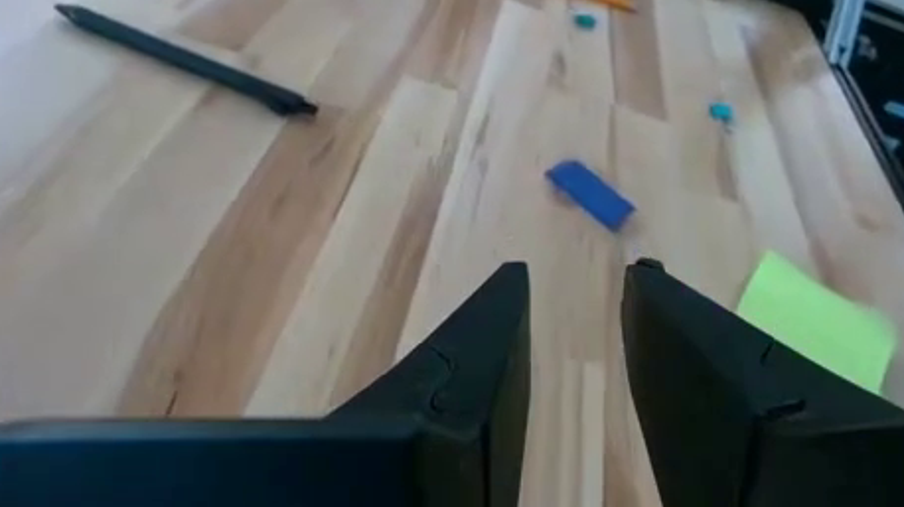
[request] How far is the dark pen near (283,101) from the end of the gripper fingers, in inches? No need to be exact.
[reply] 11
